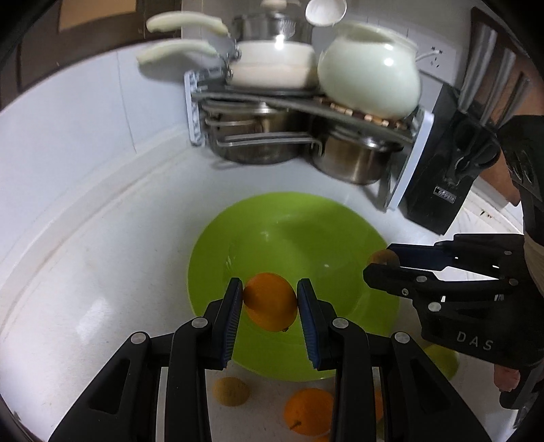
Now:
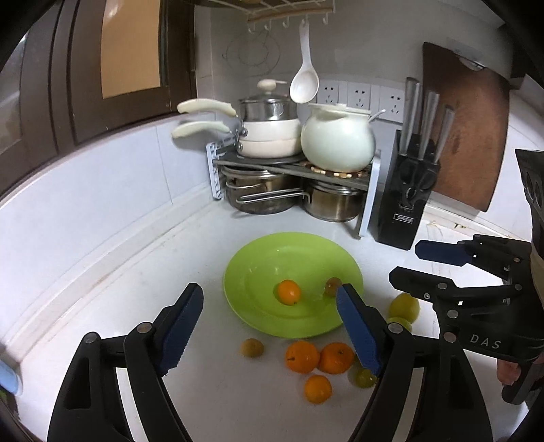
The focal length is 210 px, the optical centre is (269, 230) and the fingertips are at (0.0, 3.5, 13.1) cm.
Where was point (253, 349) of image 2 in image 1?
[233, 395]
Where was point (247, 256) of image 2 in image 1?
[227, 228]
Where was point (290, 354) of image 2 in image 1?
[294, 415]
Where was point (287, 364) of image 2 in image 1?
[288, 428]
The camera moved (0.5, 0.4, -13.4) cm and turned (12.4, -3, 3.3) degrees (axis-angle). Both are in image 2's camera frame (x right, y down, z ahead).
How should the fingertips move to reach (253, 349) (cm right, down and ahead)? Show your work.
In image 1: (233, 395)
Lens distortion: too large to triangulate
Depth by eye: about 22.2 cm
Right of the camera: about -2.0 cm
Down from the camera: about 14.3 cm
From the fingertips = (right, down, depth) - fingertips = (-2.0, 14.3, 22.2) - (0.0, 3.5, 13.1) = (-2.0, 10.8, 9.1) cm
Between the fingers? no
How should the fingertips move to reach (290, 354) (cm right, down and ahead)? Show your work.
In image 1: (294, 415)
Lens distortion: too large to triangulate
Depth by eye: about 20.6 cm
Right of the camera: about 2.3 cm
Down from the camera: about 13.9 cm
From the fingertips = (right, down, depth) - fingertips = (2.3, 13.9, 20.6) - (0.0, 3.5, 13.1) = (2.3, 10.4, 7.5) cm
Between the fingers? no
